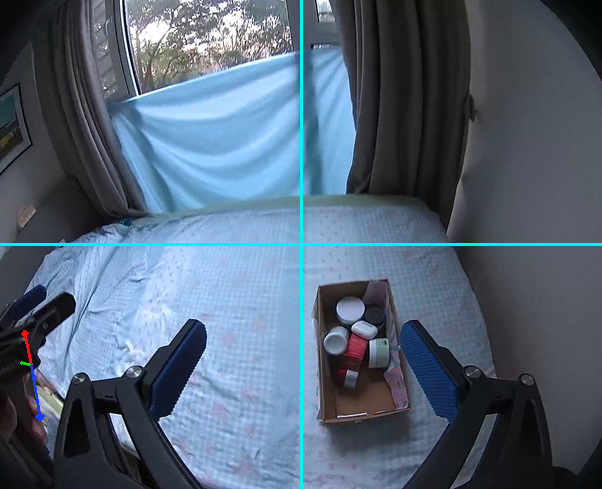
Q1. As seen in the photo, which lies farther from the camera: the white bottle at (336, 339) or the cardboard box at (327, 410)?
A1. the white bottle

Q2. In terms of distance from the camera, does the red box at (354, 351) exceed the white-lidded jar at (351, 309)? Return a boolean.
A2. false

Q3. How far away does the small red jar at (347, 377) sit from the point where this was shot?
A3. 45 cm

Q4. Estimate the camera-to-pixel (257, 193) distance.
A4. 124 cm

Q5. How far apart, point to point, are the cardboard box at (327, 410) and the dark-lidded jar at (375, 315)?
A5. 25 cm

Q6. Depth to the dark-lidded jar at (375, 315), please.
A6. 53 cm

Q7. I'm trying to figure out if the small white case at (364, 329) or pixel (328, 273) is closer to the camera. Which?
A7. the small white case at (364, 329)

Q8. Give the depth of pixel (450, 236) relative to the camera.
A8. 94 cm

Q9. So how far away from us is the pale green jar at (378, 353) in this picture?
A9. 46 cm

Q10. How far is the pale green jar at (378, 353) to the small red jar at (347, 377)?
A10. 9 cm

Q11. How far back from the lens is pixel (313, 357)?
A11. 54 cm

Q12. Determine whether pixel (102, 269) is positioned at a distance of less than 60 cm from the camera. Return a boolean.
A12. false

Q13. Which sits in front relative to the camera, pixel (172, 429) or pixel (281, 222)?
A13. pixel (172, 429)

